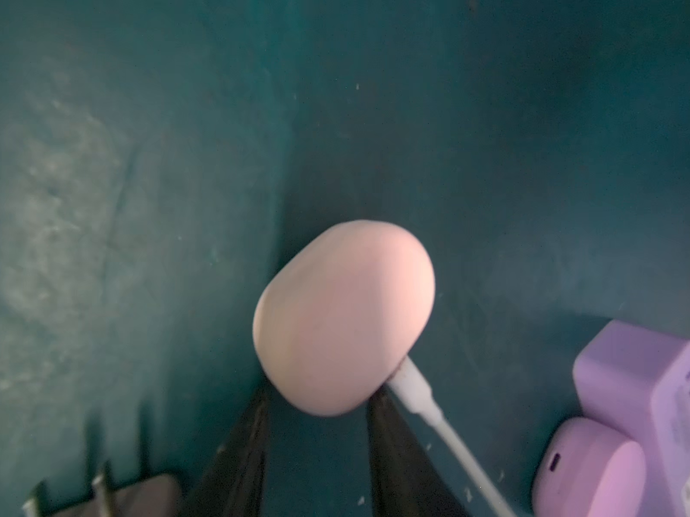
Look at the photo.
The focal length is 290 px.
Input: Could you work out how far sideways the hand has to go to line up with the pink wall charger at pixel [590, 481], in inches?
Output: Right: 5.1 inches
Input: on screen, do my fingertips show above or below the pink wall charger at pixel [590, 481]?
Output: Above
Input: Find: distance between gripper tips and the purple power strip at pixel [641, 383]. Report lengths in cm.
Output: 16.8 centimeters
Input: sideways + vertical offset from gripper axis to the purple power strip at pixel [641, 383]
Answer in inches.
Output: Right: 6.3 inches / down: 1.4 inches
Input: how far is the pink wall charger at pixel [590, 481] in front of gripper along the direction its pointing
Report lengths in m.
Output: 0.013 meters
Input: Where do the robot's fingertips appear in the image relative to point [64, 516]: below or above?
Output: Above
